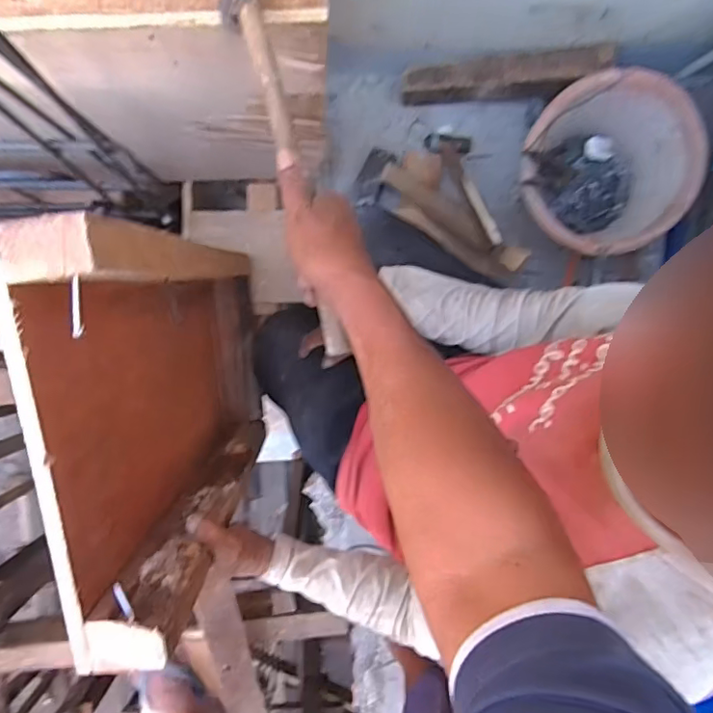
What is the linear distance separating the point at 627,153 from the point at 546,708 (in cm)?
94.1

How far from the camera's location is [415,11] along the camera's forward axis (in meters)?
0.81

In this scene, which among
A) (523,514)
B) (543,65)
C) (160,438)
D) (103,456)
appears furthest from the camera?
(543,65)

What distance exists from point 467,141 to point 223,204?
0.48 metres

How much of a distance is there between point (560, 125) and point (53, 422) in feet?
2.97

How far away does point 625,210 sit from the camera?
0.98 meters

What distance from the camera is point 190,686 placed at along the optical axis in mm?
927

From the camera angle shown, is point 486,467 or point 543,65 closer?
point 486,467

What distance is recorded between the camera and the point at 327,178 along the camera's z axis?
102.4 centimetres

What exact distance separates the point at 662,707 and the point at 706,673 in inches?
6.28

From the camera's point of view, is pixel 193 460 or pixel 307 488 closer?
pixel 193 460

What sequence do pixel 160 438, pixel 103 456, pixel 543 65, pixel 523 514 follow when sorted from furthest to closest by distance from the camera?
pixel 543 65, pixel 160 438, pixel 103 456, pixel 523 514

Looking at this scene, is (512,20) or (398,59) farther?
(398,59)

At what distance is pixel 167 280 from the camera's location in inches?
20.96

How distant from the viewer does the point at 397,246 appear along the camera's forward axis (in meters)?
0.80

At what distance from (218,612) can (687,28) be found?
1.17 m

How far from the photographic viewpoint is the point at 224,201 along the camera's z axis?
1.12m

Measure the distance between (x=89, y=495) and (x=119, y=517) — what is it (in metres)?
0.06

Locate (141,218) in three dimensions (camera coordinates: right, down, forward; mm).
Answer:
(-358, -218, 906)

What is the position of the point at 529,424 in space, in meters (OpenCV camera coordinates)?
(0.168, 0.072, 0.535)

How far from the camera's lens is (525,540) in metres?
0.29

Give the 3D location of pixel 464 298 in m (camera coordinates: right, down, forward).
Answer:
(0.137, -0.068, 0.722)

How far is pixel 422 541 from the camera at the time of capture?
0.31 meters
